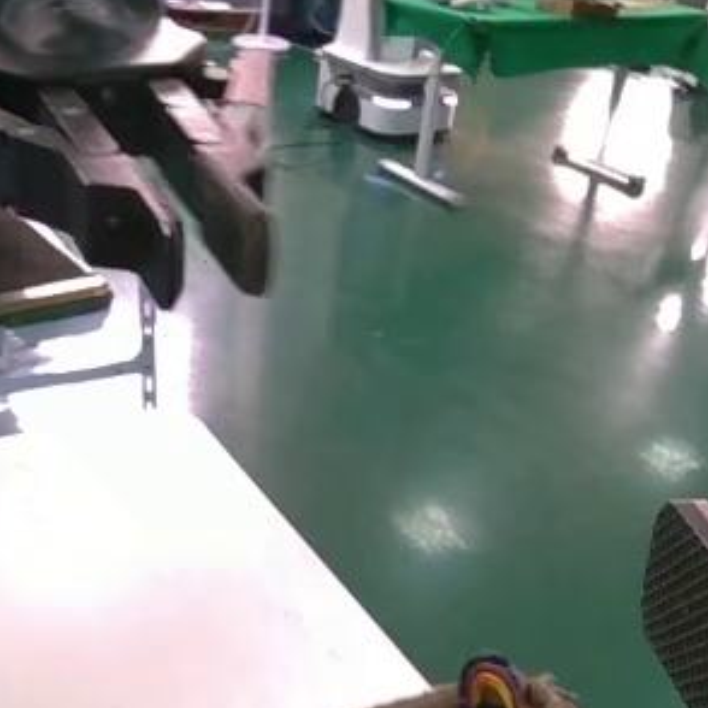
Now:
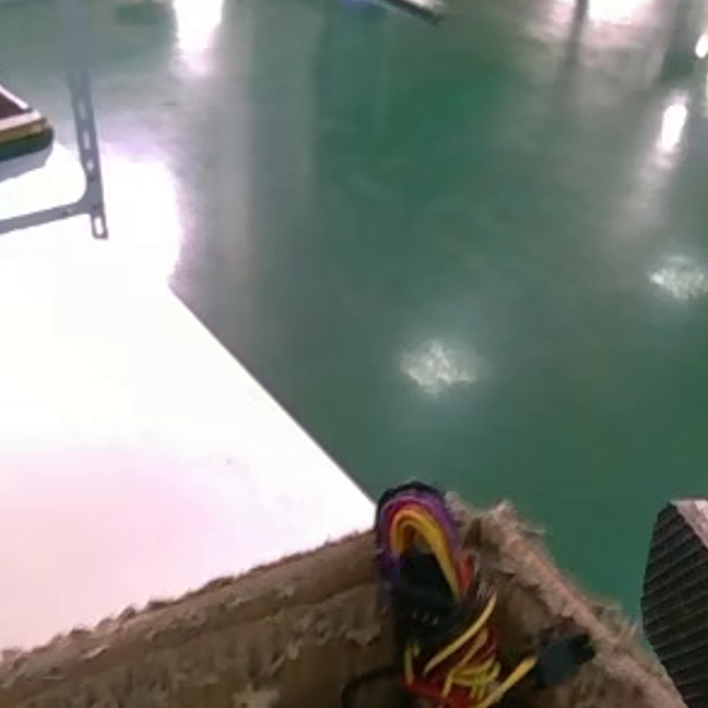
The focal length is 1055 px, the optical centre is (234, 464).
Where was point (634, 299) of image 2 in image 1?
[628, 483]
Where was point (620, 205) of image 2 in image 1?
[616, 395]
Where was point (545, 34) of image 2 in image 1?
[555, 233]
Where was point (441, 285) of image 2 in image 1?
[452, 456]
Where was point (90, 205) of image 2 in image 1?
[143, 365]
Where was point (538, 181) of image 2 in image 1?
[544, 367]
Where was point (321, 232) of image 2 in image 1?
[342, 398]
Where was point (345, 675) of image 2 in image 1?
out of view
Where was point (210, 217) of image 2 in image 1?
[239, 376]
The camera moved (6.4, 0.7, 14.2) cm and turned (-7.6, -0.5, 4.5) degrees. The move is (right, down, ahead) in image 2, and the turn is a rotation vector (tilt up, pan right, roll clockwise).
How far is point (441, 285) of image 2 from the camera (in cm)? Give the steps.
In image 1: (452, 456)
Lens distortion: small
Corrected for the turn = (452, 456) rotated by (7.6, 0.5, -4.5) degrees = (457, 297)
Disparity in x = 457 − 441 = 16 px
Pixels from centre = 457 − 234 = 223 px
Depth = (focal length × move right − pixels from centre × move ahead) / disparity = (1055 × 6.4 − 223 × 14.2) / 16 = (6752 − 3166.6) / 16 = 3585.4 / 16 = 224.1 cm
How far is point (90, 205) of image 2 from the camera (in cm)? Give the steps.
In image 1: (143, 365)
Lens distortion: small
Corrected for the turn = (143, 365) rotated by (7.6, 0.5, -4.5) degrees = (137, 229)
Disparity in x = 137 − 90 = 47 px
Pixels from centre = 137 − 234 = -97 px
Depth = (focal length × move right − pixels from centre × move ahead) / disparity = (1055 × 6.4 − (-97) × 14.2) / 47 = (6752 − (-1377.4)) / 47 = 8129.4 / 47 = 173.0 cm
